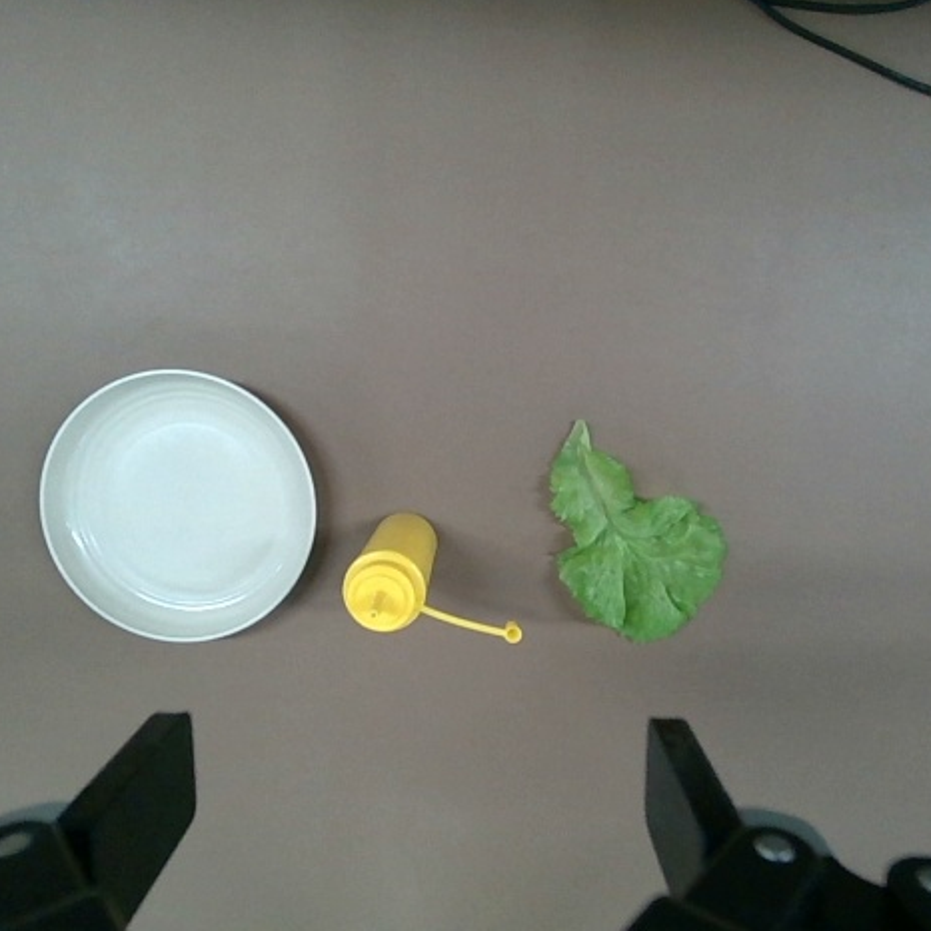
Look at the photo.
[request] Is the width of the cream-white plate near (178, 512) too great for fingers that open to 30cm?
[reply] no
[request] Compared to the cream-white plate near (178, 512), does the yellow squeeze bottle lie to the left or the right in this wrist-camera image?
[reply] right
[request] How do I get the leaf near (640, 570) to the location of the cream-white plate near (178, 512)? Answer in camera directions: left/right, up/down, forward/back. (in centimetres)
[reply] 34.1cm left, 4.1cm up, 1.0cm forward
